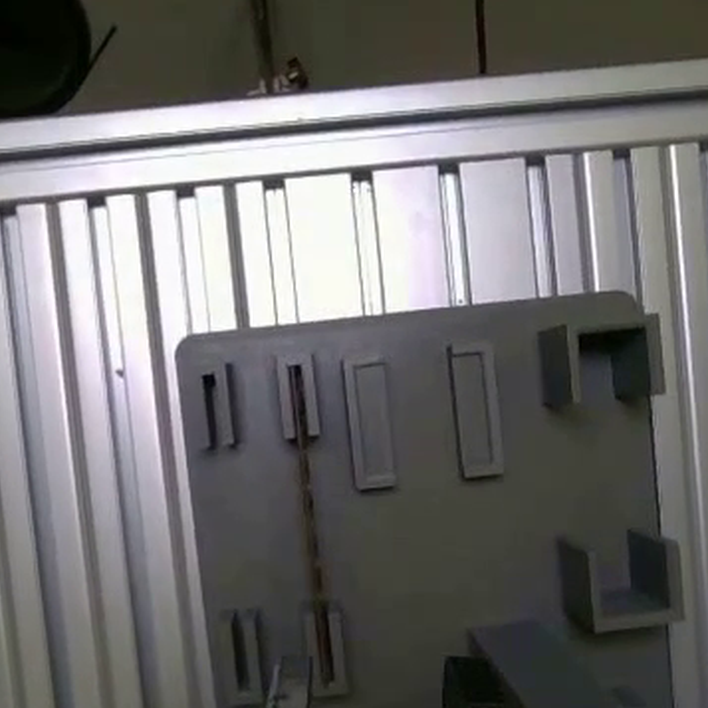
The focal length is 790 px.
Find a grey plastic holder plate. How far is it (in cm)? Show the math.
Pixel: (482, 482)
Endpoints: (202, 574), (657, 524)
Apparent span = sqrt((657 - 202)^2 + (574 - 524)^2) = 458 px
Actual span ≈ 20.6 cm
Depth = focal length * actual span / apparent span = 790 * 20.6 / 458 = 35.5 cm
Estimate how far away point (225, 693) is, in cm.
34.9
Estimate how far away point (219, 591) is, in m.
0.349
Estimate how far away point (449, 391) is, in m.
0.345
